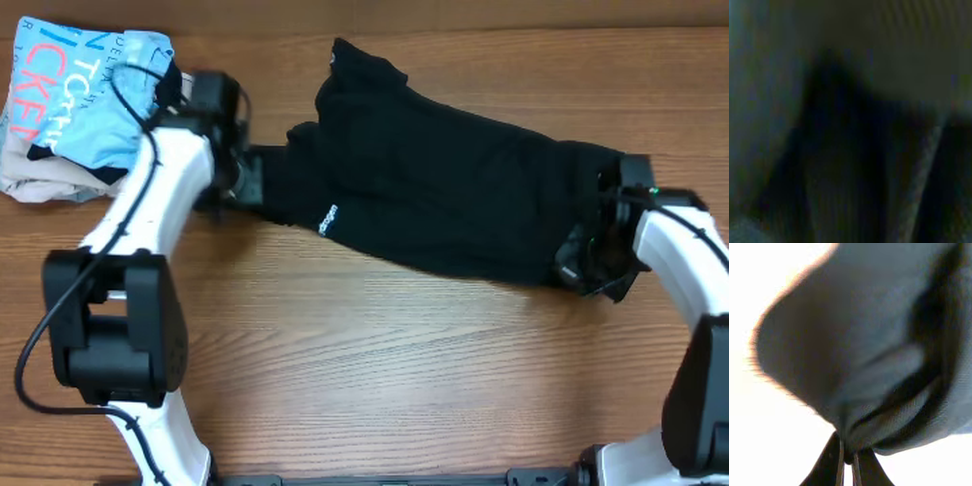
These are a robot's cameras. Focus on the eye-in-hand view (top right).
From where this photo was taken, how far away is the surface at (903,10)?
About 4.1 in.
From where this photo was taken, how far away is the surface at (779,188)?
About 4.9 in.
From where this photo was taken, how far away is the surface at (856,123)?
About 4.4 in.
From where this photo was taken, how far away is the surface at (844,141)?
About 4.4 in.
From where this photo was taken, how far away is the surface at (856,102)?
About 4.4 in.
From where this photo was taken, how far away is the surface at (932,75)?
About 4.1 in.
